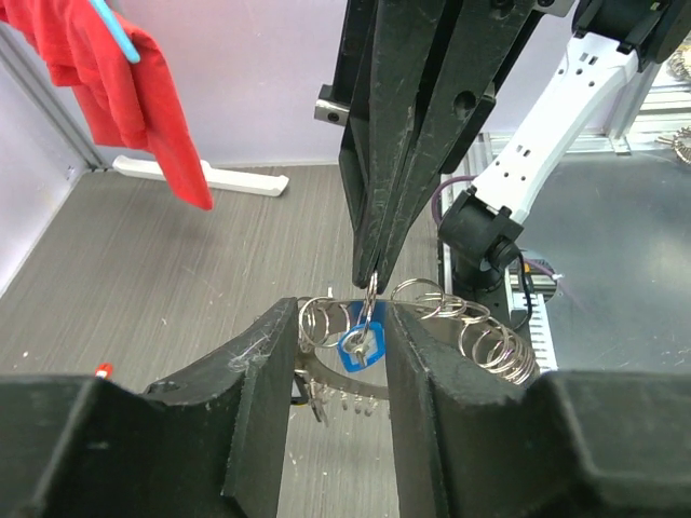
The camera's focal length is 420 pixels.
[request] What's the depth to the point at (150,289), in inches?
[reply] I'd say 25.7 in.
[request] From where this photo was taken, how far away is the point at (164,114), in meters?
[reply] 0.465 m, roughly.
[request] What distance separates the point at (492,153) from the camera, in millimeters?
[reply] 727 mm.
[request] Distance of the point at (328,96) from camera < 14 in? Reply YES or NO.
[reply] YES.
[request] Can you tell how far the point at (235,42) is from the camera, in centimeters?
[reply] I'd say 66.5 cm.
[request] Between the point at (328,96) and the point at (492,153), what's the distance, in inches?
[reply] That's roughly 23.3 in.
